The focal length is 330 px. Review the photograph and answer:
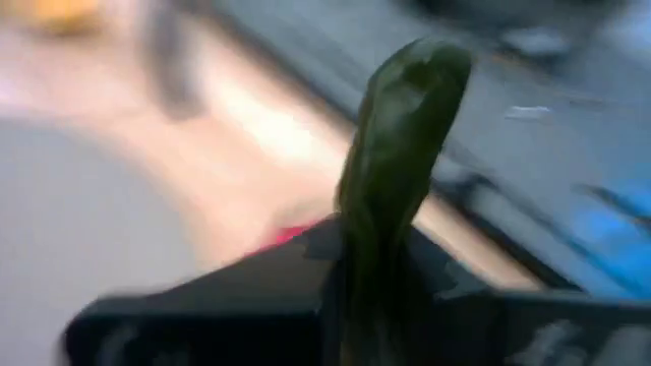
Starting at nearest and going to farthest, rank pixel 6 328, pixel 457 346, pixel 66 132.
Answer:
pixel 457 346 → pixel 6 328 → pixel 66 132

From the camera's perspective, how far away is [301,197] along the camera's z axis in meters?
0.34

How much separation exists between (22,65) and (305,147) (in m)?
0.29

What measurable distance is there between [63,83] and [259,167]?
0.689ft

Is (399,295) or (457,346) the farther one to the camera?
(399,295)

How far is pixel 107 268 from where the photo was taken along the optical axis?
0.806ft

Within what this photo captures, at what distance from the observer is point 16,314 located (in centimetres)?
21.5

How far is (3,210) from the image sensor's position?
0.25m

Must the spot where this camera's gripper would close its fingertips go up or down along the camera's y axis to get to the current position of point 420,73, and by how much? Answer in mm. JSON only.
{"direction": "up", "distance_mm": 45}

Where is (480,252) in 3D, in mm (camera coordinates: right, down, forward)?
(181, 82, 383)

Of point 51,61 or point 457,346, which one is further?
point 51,61

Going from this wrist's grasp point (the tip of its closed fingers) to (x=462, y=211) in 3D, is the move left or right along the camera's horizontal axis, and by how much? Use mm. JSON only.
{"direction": "right", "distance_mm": 160}

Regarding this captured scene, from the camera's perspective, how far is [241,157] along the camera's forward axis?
13.65 inches

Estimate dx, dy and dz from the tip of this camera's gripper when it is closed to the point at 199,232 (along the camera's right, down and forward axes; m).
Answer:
(-0.121, 0.024, 0.177)

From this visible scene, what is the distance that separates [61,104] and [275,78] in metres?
0.23

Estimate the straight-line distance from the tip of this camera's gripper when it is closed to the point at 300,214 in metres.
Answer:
0.23

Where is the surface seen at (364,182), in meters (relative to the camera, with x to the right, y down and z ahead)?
(0.010, 0.000, 0.086)

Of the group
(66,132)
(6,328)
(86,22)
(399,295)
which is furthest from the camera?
(86,22)

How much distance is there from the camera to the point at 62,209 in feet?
0.85

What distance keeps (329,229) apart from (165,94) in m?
0.34

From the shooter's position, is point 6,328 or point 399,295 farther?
point 6,328

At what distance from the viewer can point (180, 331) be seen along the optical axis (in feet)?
0.11

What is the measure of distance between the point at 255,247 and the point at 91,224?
0.13 m

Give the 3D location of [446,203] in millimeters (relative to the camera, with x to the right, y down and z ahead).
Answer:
(149, 26, 410)

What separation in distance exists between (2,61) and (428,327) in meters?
0.44

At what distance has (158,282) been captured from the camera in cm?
25.2

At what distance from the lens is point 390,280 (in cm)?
7.8
